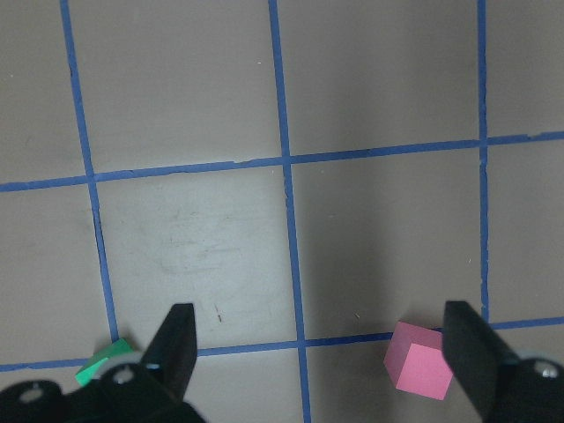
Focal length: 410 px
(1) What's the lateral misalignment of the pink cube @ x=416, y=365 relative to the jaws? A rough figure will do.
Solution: Right: 13 centimeters.
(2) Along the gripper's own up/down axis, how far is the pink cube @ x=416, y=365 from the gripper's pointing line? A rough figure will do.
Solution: Down: 21 centimeters.
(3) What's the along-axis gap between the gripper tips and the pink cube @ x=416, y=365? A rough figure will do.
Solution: About 29 centimeters.
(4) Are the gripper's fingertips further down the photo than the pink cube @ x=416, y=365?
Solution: No.
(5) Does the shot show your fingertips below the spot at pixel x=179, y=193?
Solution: Yes.
